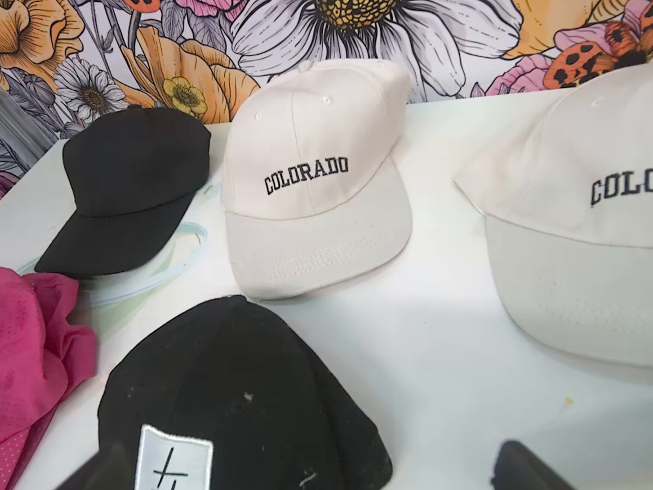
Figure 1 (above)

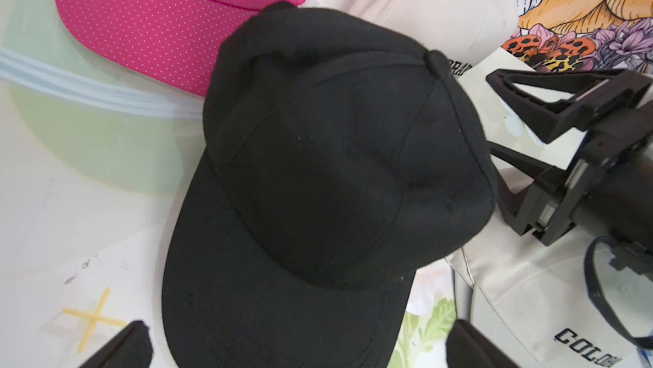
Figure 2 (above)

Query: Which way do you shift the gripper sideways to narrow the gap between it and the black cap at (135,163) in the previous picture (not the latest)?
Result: left
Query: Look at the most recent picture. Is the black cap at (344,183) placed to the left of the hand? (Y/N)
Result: N.
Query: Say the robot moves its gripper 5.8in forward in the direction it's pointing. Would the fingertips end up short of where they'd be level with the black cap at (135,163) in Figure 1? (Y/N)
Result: Y.
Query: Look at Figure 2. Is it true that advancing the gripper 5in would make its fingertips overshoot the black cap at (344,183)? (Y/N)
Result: Y.
